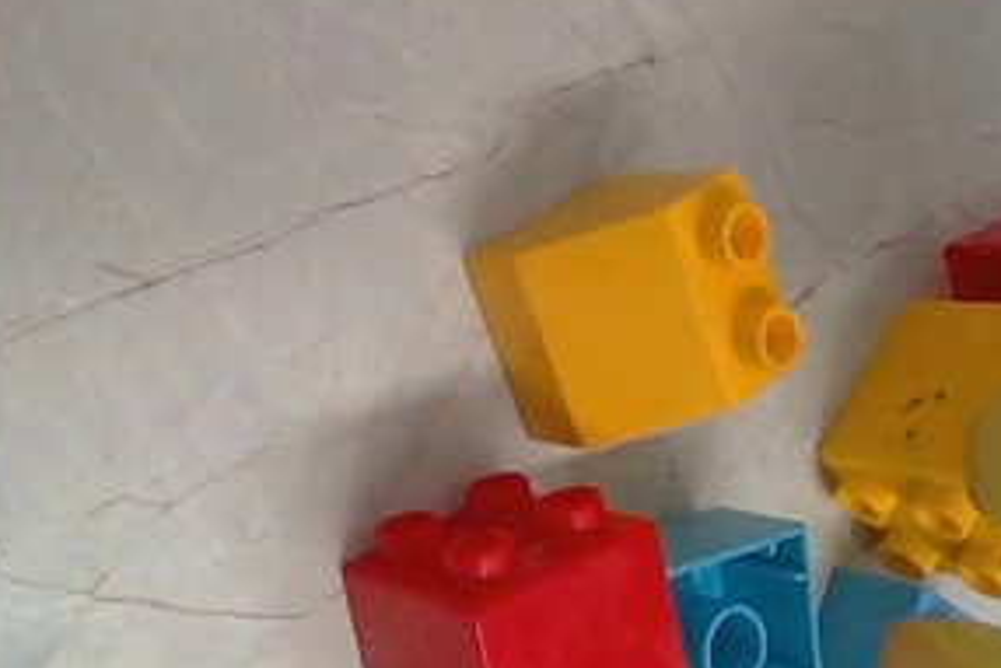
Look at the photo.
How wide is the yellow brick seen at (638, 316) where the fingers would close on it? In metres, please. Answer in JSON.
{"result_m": 0.041}
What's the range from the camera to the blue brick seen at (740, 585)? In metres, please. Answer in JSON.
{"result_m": 0.213}
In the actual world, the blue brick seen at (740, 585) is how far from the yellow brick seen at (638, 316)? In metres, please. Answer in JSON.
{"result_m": 0.052}
